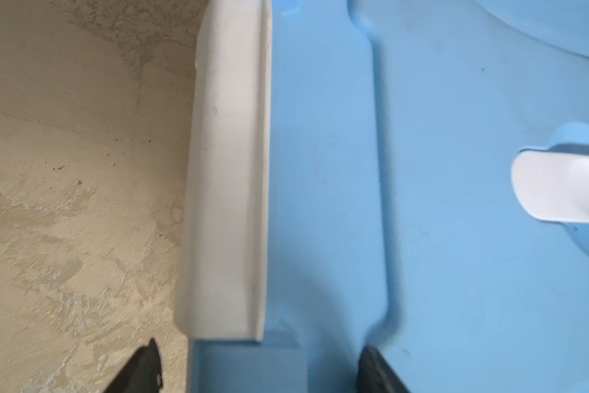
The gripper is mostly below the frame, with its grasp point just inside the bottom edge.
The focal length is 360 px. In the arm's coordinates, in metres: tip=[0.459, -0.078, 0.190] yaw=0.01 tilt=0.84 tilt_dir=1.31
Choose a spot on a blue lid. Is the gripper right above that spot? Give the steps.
Blue lid: pixel (489, 73)
Where the gripper would land: (254, 371)
Error right in the picture ≈ 0.089 m
Error up in the picture ≈ 0.091 m
Picture right, in the arm's axes = (cos(yaw), sin(yaw)) = (cos(0.01), sin(0.01)) = (1.000, 0.010)
Picture up, in the arm's axes = (-sin(yaw), cos(yaw)) = (-0.010, 1.000)
Move = error right × picture right + error up × picture up = 0.089 × (1.000, 0.010) + 0.091 × (-0.010, 1.000) = (0.088, 0.092) m
Target = tip + move = (0.459, -0.078) + (0.088, 0.092) = (0.547, 0.014) m
Distance to move = √(0.088² + 0.092²) = 0.127 m
Lined up (within 0.02 m)? 0.127 ≥ 0.02, so no
